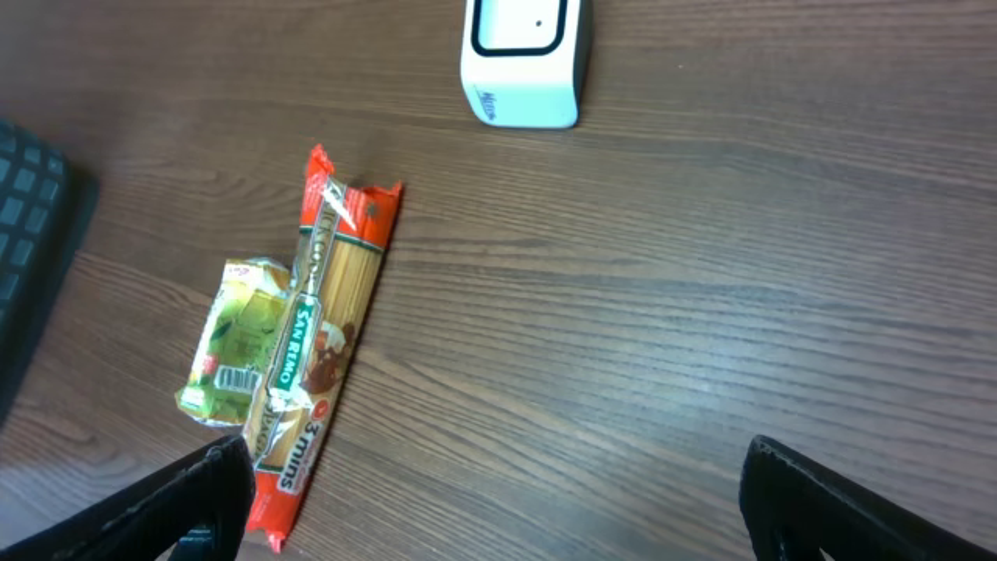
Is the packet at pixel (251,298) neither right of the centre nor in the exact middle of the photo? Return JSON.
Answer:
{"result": "yes"}
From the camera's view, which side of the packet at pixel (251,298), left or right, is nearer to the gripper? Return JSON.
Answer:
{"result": "right"}
